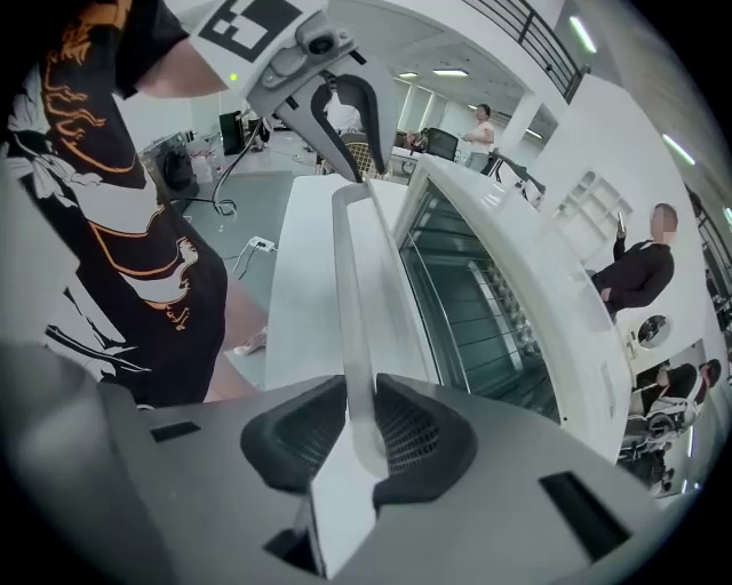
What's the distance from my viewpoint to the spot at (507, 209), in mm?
110 mm
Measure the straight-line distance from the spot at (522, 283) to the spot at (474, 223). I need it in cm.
5.6 cm
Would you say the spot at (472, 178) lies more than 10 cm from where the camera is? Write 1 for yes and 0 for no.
1
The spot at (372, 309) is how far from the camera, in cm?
27.1 cm
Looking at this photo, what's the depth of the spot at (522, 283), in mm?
79 mm
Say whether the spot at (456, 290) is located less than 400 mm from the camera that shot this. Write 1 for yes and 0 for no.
1
